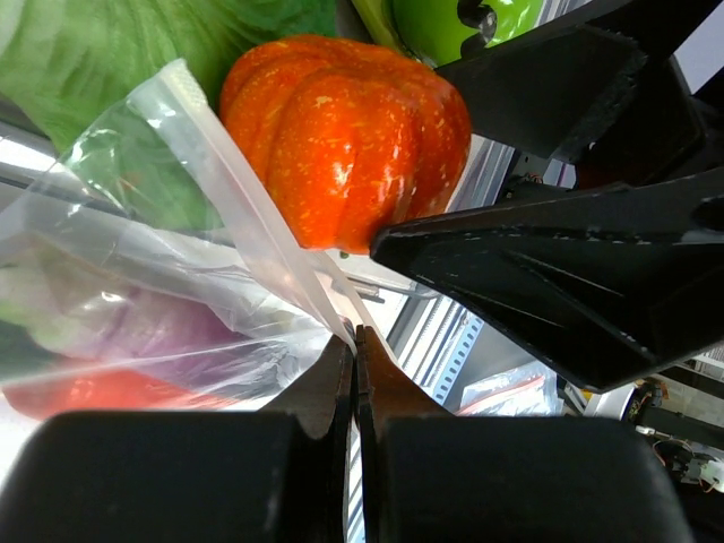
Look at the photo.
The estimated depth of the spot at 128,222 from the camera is 14.2 cm.
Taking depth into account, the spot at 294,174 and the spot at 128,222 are 6.4 cm apart.
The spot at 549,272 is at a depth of 11.4 cm.
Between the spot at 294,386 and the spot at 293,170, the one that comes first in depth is the spot at 294,386.
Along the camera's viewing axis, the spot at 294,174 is 11.8 cm out.
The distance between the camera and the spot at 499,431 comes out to 3.3 cm.
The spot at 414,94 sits 12.3 cm from the camera.
